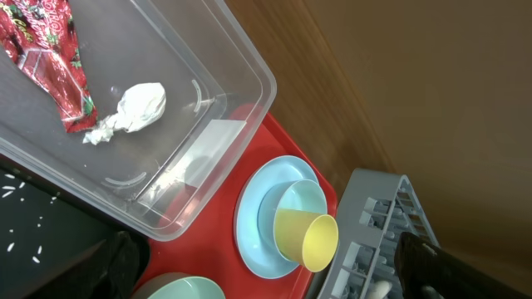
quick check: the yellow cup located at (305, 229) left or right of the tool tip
Right
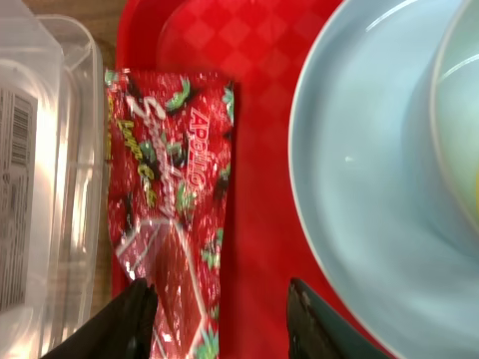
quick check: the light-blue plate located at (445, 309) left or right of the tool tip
Right
